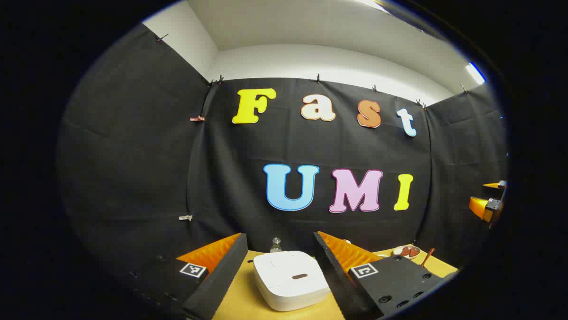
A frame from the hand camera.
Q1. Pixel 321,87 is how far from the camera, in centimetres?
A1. The depth is 98.6 centimetres.

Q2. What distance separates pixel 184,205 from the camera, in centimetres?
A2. The camera is 77.6 centimetres from pixel 184,205.

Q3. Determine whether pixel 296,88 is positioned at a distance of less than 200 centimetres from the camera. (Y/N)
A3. Y

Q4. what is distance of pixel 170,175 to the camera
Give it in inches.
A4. That's 27.1 inches.

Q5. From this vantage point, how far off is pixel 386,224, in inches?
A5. That's 31.3 inches.

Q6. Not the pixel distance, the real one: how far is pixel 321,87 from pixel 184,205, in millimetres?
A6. roughly 1327 millimetres

